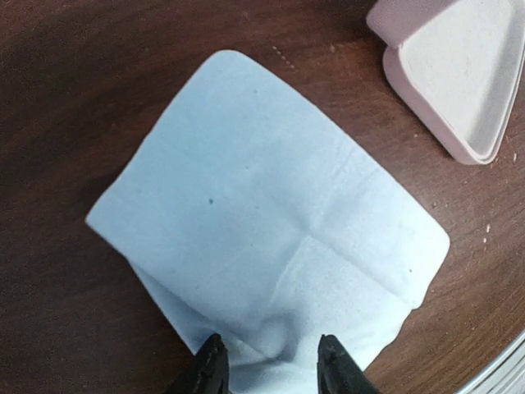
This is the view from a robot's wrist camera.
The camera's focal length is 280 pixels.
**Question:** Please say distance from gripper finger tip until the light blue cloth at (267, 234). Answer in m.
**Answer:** Around 0.043 m, I'd say.

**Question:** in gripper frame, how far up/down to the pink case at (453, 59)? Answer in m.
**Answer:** Shift 0.110 m up.

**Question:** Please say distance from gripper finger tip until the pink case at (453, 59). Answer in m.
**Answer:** Around 0.153 m, I'd say.

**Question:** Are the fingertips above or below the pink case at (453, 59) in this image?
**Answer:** In the image, the fingertips are below the pink case at (453, 59).

